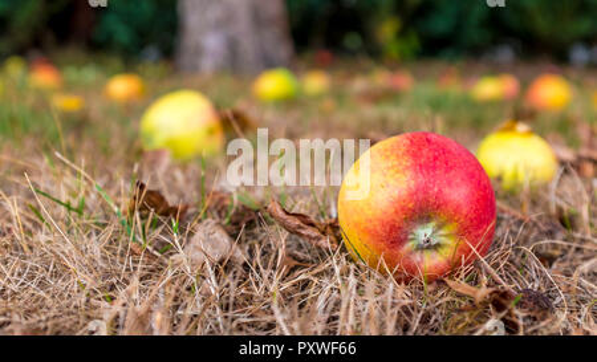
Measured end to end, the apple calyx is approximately 2.0 centimeters.
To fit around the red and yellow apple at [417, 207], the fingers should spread 7.5 centimeters.
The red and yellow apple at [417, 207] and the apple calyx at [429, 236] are 1.6 centimeters apart.
